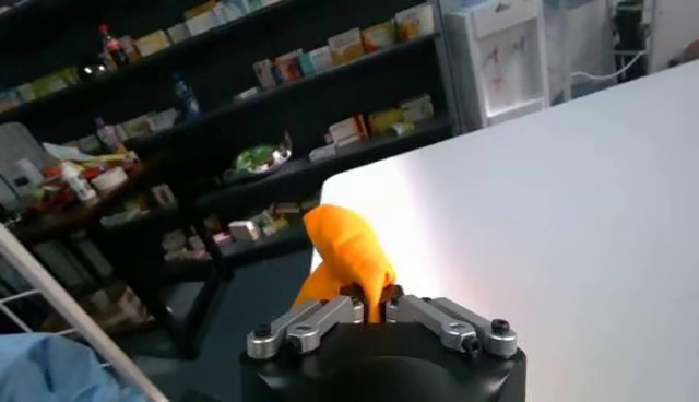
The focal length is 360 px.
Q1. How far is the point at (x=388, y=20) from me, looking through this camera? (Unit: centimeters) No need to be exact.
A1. ~165 cm

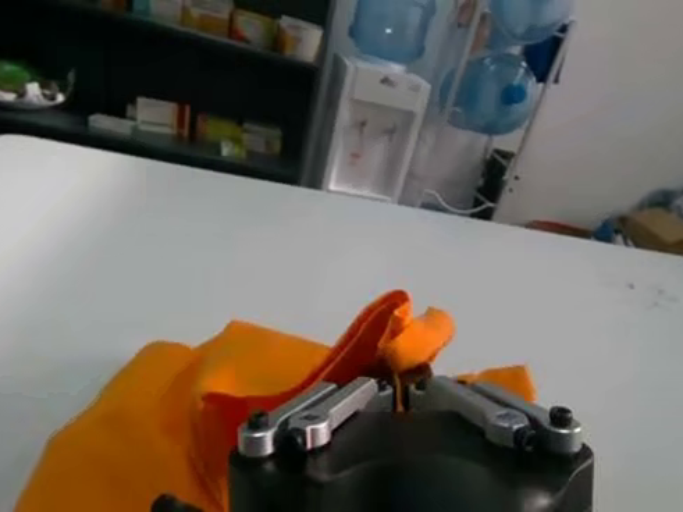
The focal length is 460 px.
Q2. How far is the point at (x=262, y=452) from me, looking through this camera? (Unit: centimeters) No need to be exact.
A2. ~16 cm

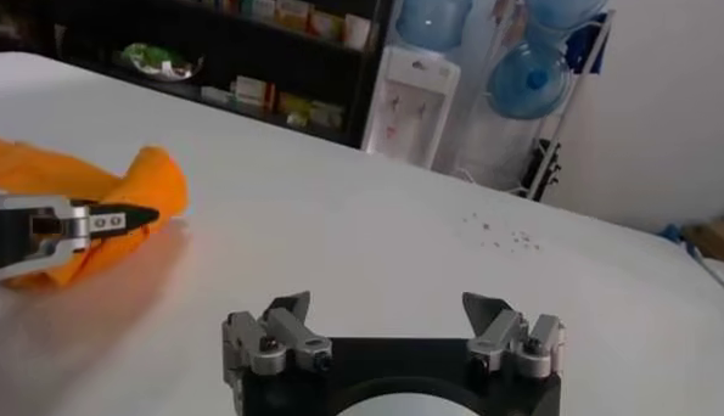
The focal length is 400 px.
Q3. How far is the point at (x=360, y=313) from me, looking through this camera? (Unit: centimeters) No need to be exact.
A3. ~35 cm

